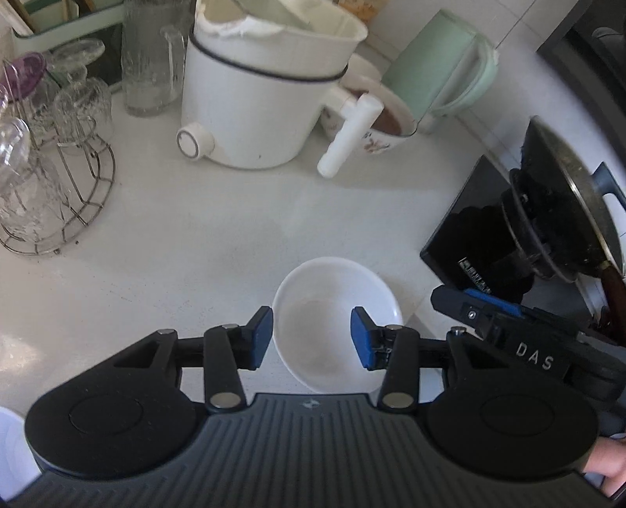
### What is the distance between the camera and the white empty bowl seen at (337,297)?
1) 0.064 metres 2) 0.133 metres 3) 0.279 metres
3

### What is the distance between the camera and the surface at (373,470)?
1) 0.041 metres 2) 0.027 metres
1

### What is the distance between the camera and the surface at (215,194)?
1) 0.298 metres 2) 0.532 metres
1

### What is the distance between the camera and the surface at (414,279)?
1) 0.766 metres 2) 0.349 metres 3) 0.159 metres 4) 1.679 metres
2

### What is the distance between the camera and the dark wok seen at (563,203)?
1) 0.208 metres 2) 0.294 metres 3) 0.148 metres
2

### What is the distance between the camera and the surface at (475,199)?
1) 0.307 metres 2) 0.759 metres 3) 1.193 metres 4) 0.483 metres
4

